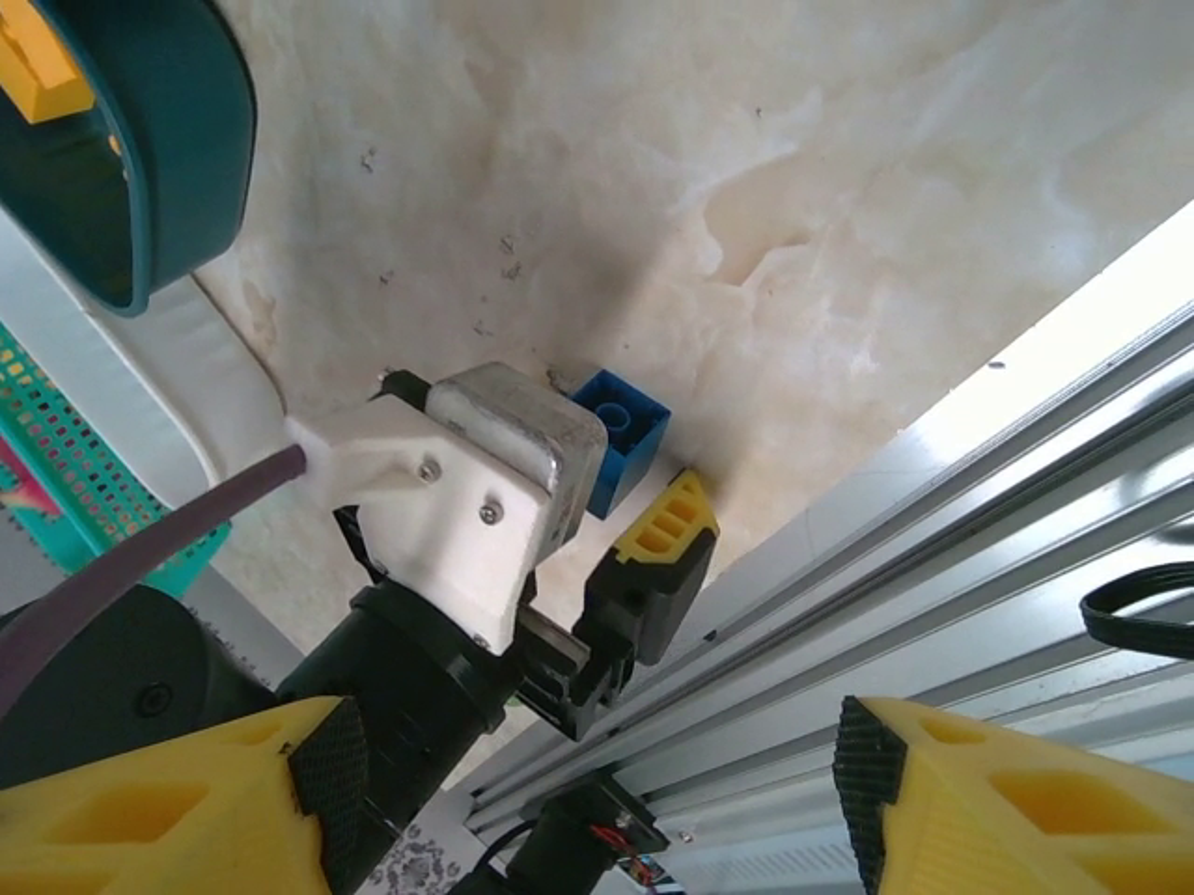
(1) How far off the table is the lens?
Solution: 19.0 cm
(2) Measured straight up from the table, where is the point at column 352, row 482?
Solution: 12.2 cm
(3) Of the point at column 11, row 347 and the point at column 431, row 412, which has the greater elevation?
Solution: the point at column 431, row 412
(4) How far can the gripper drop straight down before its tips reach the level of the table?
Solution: 15.3 cm
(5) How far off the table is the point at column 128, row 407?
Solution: 4.2 cm
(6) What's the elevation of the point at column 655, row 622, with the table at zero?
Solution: 6.6 cm
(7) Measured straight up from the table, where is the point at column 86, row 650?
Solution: 18.1 cm
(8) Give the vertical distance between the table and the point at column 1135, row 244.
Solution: 0.0 cm
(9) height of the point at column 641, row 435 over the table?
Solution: 1.6 cm
